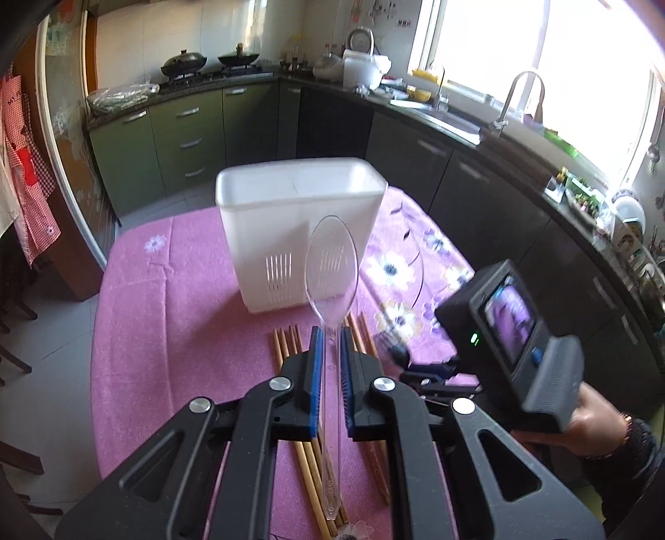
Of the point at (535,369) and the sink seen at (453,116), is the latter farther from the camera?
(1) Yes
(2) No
1
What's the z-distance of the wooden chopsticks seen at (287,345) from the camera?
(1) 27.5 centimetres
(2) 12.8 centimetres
1
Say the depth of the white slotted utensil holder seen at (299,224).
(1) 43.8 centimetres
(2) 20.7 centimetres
2
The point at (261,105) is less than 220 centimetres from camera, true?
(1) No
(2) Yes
2
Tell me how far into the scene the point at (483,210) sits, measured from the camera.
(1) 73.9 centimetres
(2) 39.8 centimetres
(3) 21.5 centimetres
1
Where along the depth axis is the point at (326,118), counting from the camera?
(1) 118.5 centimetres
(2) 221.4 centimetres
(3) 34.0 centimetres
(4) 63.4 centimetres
1
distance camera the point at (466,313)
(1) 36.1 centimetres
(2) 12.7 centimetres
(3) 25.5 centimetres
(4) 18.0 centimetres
2
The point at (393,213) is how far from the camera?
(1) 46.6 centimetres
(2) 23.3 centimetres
1
